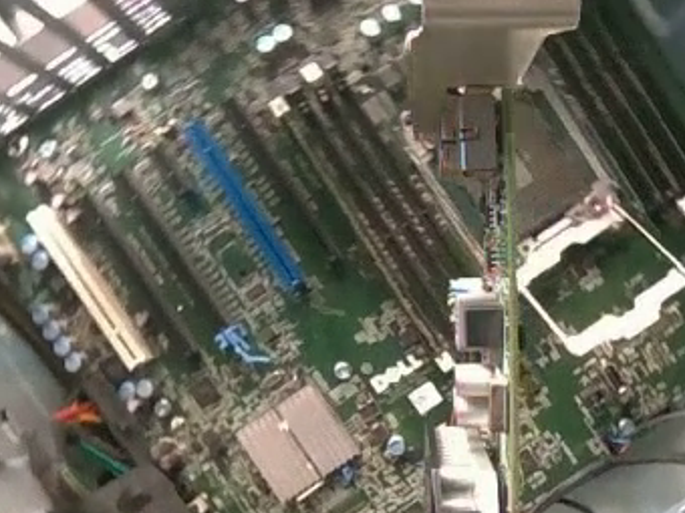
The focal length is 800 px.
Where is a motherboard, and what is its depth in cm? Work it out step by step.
Position in the image: (240, 244)
Edge pixels: (118, 400), (652, 50)
Span in pixels = √((652 − 118)² + (400 − 50)²) = 638 px
Actual span ≈ 30.5 cm
Distance = focal length × actual span / span in pixels = 800 × 30.5 / 638 = 38.2 cm
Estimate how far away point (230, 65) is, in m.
0.376
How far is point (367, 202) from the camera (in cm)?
37.7
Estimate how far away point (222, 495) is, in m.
0.385
